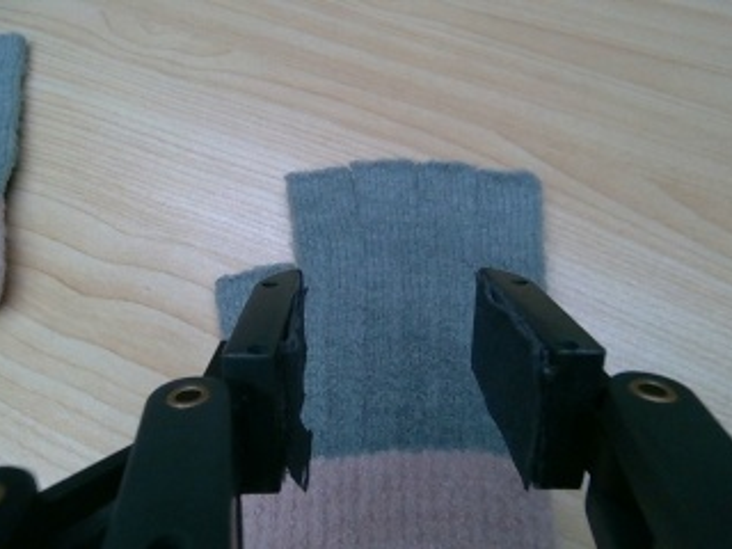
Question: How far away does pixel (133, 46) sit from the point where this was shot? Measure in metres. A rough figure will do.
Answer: 0.23 m

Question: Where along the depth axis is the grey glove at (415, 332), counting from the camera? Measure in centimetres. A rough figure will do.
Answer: 17 cm

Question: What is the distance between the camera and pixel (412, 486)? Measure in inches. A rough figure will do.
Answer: 6 in

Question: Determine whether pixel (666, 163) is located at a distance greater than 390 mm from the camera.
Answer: no

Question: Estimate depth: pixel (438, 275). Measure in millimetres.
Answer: 175 mm

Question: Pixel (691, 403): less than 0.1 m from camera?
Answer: yes

